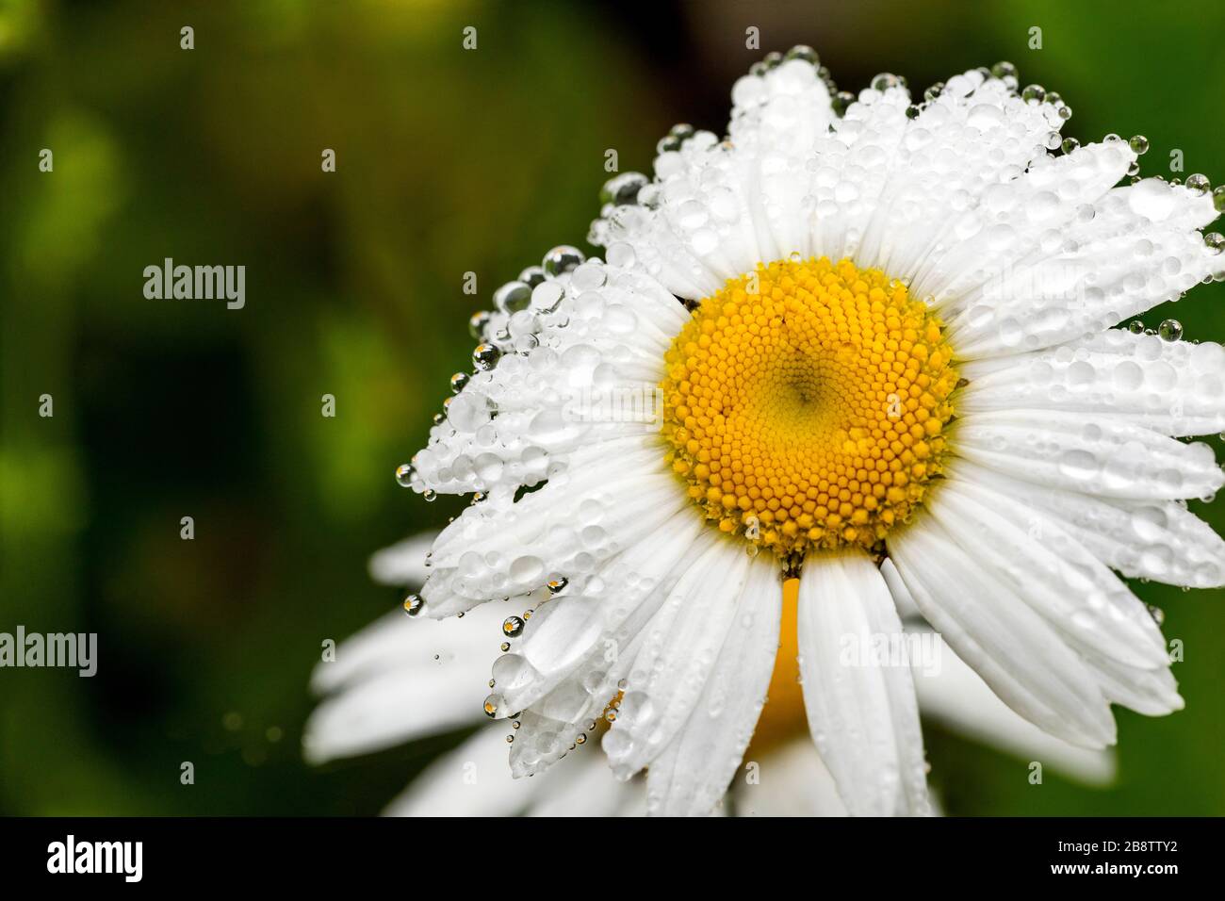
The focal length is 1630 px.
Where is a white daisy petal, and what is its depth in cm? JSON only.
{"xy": [556, 384], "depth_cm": 9.0}
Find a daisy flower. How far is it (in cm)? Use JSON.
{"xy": [481, 781], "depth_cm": 10.5}
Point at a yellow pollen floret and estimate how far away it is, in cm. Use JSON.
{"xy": [808, 404], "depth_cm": 8.9}
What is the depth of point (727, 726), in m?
0.084
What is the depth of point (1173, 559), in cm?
8.0
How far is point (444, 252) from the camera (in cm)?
13.4
